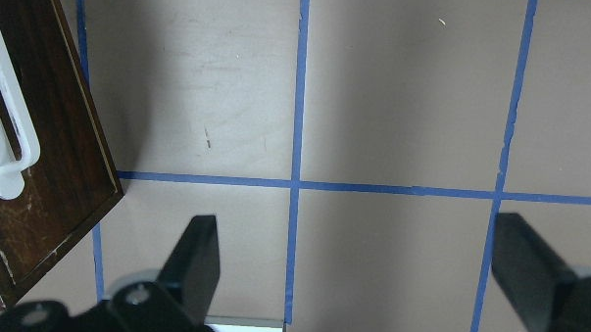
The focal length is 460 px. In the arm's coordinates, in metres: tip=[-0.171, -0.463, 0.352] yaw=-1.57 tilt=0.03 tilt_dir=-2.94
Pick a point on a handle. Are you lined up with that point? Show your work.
Handle: pixel (12, 181)
Spot straight below the gripper: (337, 73)
Gap right in the picture ≈ -0.259 m
Gap up in the picture ≈ -0.057 m
Picture right, in the arm's axes = (cos(yaw), sin(yaw)) = (cos(-1.57), sin(-1.57)) = (0.001, -1.000)
Picture up, in the arm's axes = (-sin(yaw), cos(yaw)) = (1.000, 0.001)
Move = gap right * picture right + gap up * picture up = -0.259 * (0.001, -1.000) + (-0.057) * (1.000, 0.001) = (-0.057, 0.259) m
Goal = tip + move = (-0.171, -0.463) + (-0.057, 0.259) = (-0.228, -0.204) m
Distance to move = sqrt((-0.057)^2 + 0.259^2) = 0.265 m
Lined up (within 0.02 m)? 0.265 >= 0.02, so no
